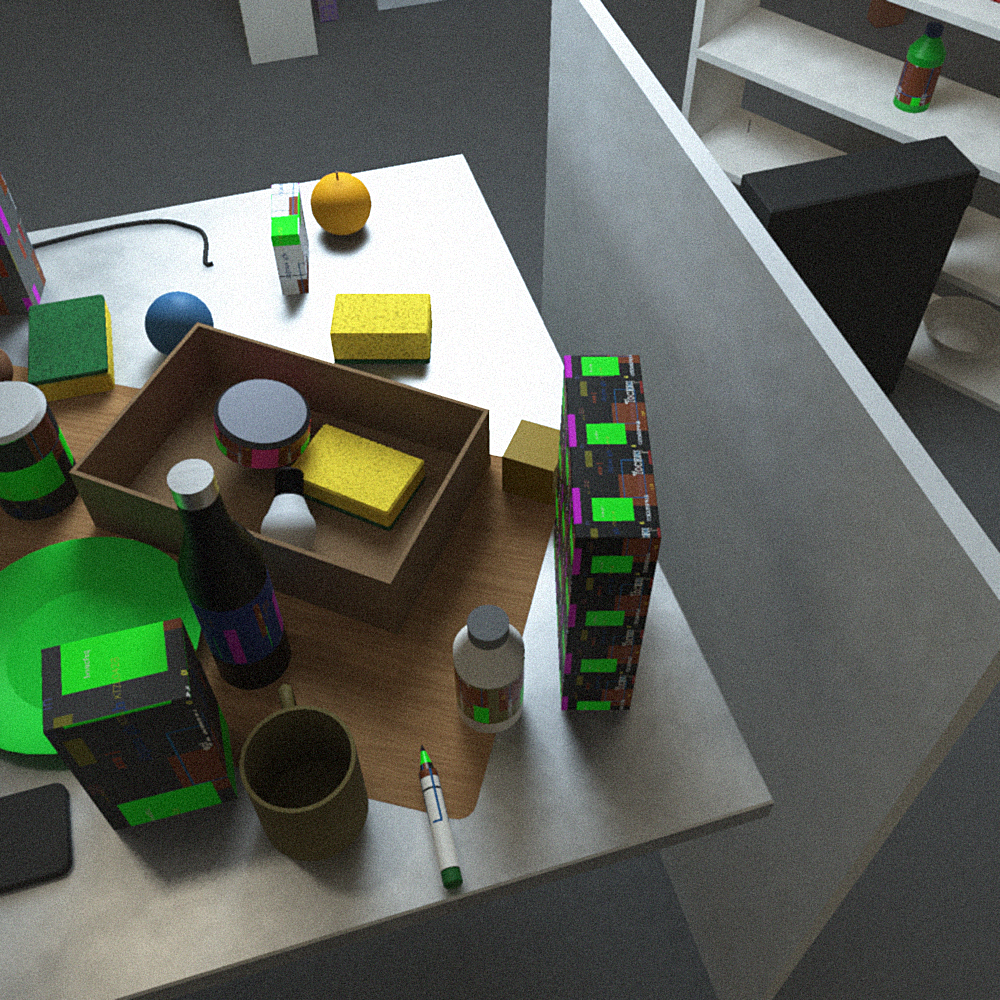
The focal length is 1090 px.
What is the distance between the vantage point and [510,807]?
0.812 m

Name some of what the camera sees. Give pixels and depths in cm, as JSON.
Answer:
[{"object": "bottle", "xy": [227, 582], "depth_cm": 76.3}, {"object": "box", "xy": [138, 723], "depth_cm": 70.0}]

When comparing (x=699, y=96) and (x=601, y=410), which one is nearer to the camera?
(x=601, y=410)

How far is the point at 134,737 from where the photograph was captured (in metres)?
0.712

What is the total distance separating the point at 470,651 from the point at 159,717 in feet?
0.707

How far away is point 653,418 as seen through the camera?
48.02 inches

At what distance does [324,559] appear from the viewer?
861 millimetres

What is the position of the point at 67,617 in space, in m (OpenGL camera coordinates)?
(-0.361, -0.098, -0.913)

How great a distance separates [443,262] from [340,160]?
170.6 centimetres

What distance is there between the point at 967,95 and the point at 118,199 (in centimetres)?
191.2

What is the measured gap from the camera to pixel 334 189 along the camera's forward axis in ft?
3.890

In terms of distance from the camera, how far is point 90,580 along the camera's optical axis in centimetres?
93.3

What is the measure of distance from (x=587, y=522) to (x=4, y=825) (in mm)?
484

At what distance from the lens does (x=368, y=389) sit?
1.001 metres

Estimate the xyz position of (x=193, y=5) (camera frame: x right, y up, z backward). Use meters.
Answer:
(-0.914, 1.474, -3.258)

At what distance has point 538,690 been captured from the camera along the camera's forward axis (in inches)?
34.37

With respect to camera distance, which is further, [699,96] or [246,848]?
[699,96]

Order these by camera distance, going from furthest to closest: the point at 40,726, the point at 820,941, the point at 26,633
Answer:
the point at 820,941 → the point at 26,633 → the point at 40,726
